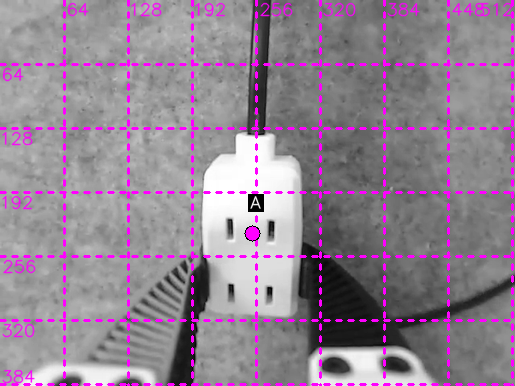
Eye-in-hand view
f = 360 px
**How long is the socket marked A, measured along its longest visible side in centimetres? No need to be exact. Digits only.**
6

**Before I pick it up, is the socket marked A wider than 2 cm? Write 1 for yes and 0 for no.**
1

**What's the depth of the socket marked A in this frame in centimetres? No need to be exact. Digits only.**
11

